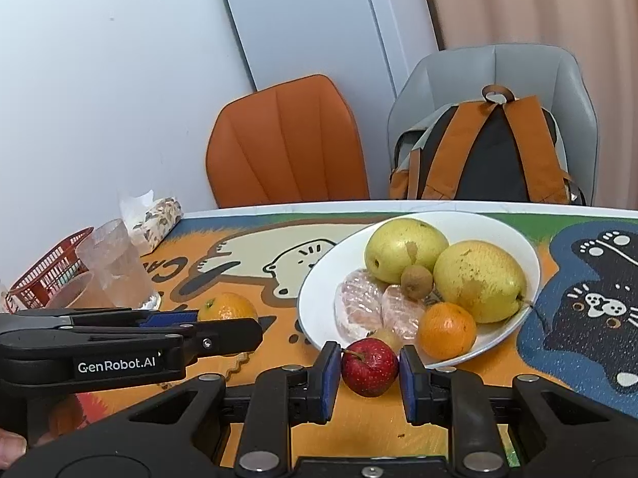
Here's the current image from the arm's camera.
[request] If this image were projected onto a see-through screen, is the small orange mandarin at pixel (447, 330) on the left or right for viewers on the projector's side?
A. right B. left
[reply] A. right
[request] When the shallow white bowl at pixel (515, 240) is dragged toward the photo's centre, which side of it trails, left or right?
A. right B. left
[reply] A. right
